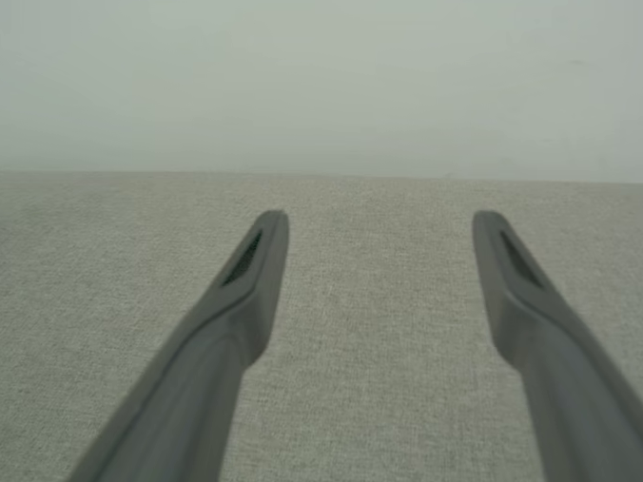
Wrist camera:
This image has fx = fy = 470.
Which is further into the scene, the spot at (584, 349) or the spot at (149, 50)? the spot at (149, 50)
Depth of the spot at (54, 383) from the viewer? 0.286 meters
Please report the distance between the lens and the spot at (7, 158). 0.777 meters
